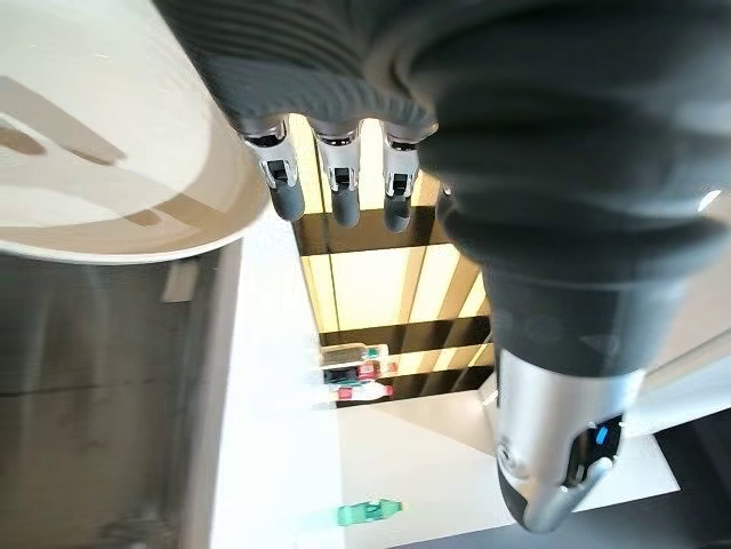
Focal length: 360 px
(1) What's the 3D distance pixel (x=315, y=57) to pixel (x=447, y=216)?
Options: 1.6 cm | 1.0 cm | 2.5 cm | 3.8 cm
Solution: 3.8 cm
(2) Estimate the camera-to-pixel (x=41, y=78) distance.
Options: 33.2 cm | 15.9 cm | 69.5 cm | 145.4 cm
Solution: 15.9 cm
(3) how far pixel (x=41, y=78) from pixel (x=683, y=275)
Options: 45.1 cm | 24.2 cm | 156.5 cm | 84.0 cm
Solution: 24.2 cm
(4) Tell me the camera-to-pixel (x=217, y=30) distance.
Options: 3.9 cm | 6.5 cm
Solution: 6.5 cm
